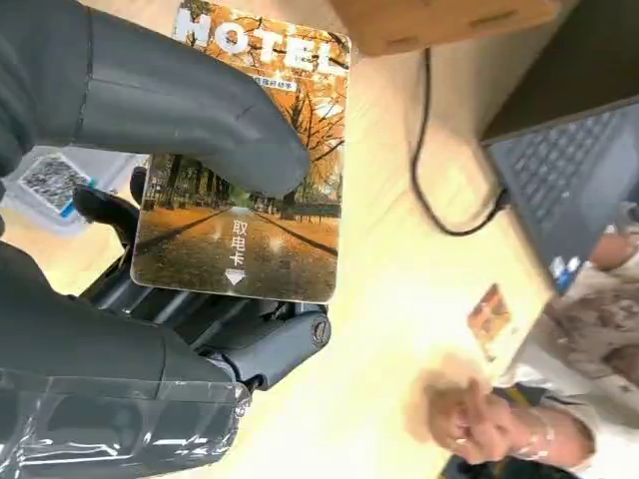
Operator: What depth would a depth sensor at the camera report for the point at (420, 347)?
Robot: About 430 mm from the camera.
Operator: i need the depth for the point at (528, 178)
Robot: The point at (528, 178) sits about 427 mm away.
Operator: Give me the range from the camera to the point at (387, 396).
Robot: About 419 mm.
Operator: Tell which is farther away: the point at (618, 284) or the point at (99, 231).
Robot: The point at (618, 284), I'd say.
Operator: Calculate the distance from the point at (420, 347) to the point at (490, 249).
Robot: They're about 126 mm apart.
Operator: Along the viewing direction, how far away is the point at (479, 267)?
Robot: 452 mm or so.
